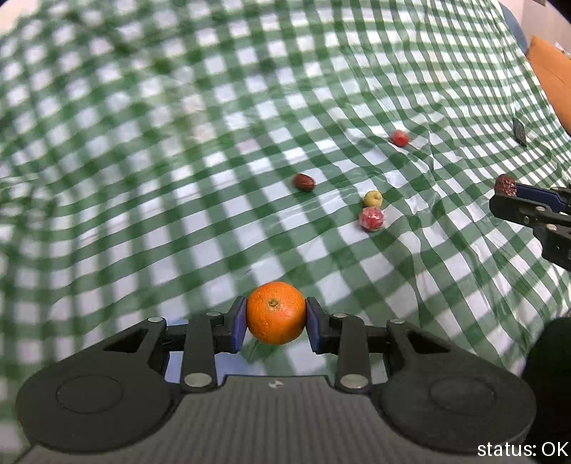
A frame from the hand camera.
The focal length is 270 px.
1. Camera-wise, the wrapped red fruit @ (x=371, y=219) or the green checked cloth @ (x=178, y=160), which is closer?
the wrapped red fruit
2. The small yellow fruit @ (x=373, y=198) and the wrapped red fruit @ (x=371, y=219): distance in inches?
1.5 inches
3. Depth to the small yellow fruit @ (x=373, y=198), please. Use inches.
13.8 inches
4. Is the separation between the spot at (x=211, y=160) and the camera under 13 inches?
no
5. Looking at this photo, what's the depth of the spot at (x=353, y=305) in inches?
11.0 inches
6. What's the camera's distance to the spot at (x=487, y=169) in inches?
15.7 inches
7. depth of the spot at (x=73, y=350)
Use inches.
9.8 inches
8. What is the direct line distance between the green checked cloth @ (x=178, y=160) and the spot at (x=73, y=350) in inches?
13.8 inches
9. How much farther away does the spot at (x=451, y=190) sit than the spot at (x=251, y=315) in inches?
8.8 inches
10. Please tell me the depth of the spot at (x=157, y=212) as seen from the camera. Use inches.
14.9 inches
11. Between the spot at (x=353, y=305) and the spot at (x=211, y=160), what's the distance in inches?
12.8 inches
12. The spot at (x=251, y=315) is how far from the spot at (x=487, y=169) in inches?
21.4 inches
